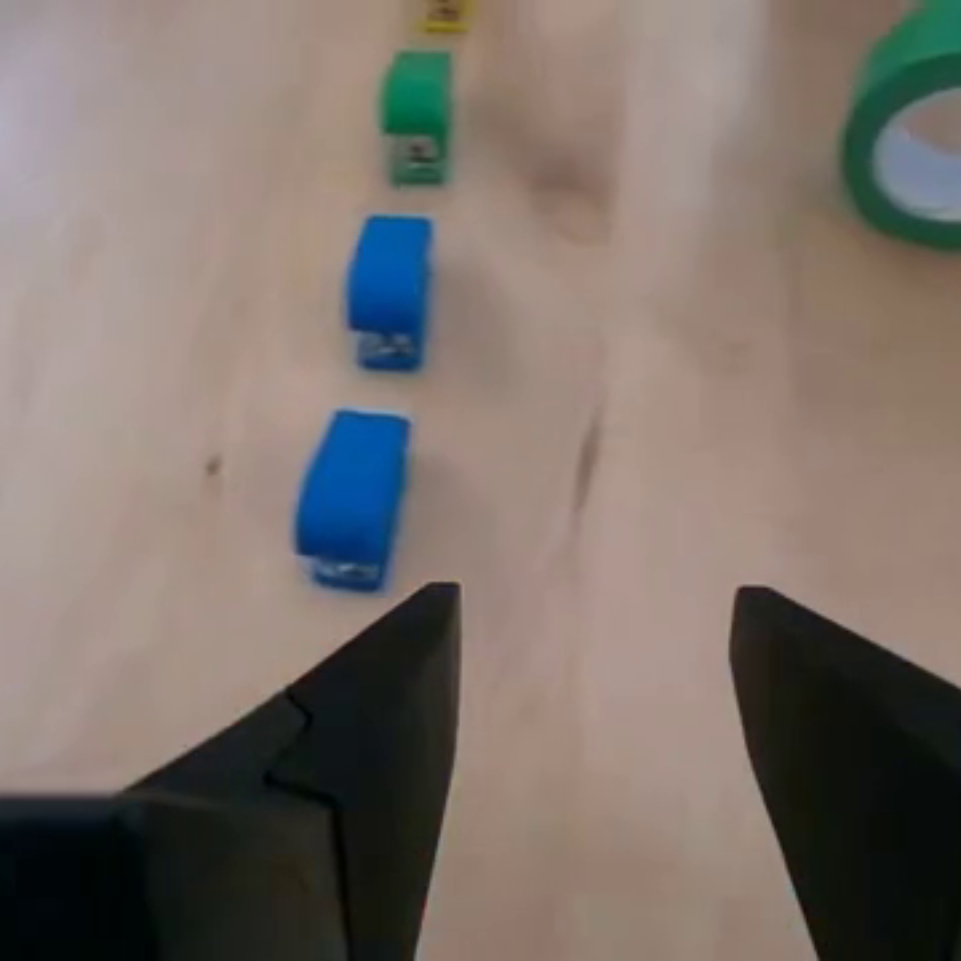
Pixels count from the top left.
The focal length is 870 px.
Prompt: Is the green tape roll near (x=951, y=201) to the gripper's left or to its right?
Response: right

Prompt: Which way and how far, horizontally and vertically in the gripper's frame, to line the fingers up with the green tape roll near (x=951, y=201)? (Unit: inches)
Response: 4.0 inches to the right, then 1.8 inches up

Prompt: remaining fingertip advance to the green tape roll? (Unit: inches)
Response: 5.6 inches

